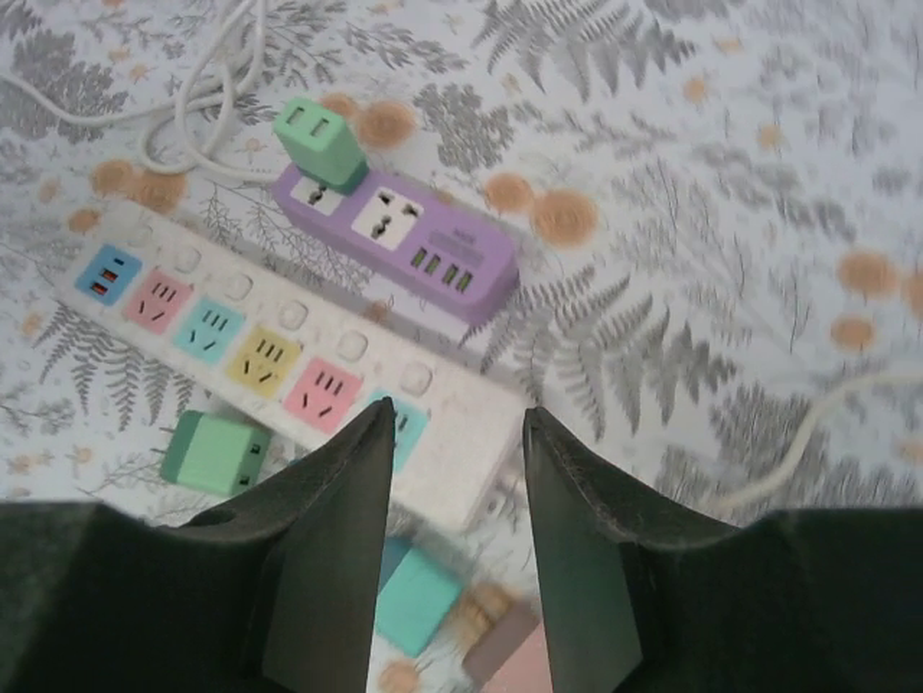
1. Which way would a fan aimed from the white power strip near (280,352) at the purple socket strip near (430,246) push the air, left or right as seen by the camera?
right
2. If the photo is rotated 90 degrees clockwise, which ends up farther left: the purple socket strip near (430,246) or the teal plug near (315,136)?
the purple socket strip
3. In a coordinate system for this image where y increases upward, would the teal plug near (315,136) get a lower y value than the white power strip near (280,352)?
no
4. If the robot grabbed the purple socket strip near (430,246) when it meant to grab the white power strip near (280,352), did it err to the right or left?
right
5. Pushed sideways the long way to the frame's border, which border does the green plug near (217,455) hit, right or left?
right
6. Would someone who claims the green plug near (217,455) lies left of the image centre be mistaken?
no
